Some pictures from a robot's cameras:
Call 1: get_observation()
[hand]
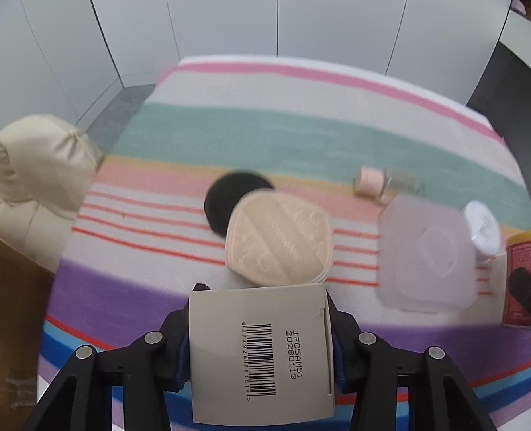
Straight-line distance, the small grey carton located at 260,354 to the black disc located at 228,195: one hundred twenty-four millimetres.
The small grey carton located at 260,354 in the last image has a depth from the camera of seventy millimetres.
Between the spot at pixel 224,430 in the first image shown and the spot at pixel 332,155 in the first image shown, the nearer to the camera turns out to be the spot at pixel 224,430 in the first image shown.
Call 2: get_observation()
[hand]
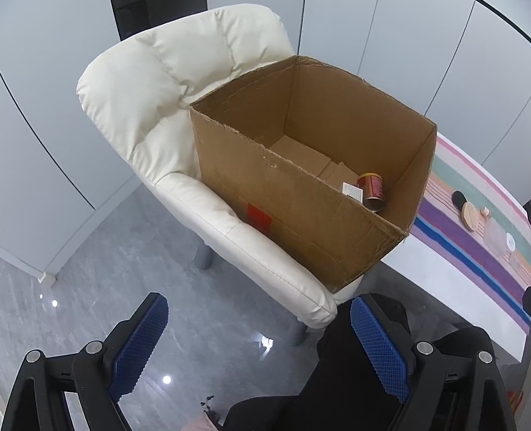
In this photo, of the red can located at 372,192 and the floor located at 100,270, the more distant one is the floor.
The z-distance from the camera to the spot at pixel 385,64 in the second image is one thousand sixty-nine millimetres.
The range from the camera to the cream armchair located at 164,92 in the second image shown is three hundred sixty-four millimetres.
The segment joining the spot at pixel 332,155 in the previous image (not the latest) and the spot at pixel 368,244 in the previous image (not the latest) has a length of eighty-six millimetres.
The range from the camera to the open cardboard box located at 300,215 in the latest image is two hundred ninety-five millimetres.
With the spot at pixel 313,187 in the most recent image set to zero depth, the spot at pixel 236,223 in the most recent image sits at seventy-nine millimetres.
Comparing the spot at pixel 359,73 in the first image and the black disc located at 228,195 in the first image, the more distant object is the spot at pixel 359,73 in the first image.
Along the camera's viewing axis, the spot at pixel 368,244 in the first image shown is one hundred sixty-nine millimetres out.
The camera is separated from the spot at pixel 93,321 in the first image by one hundred thirty-seven millimetres.
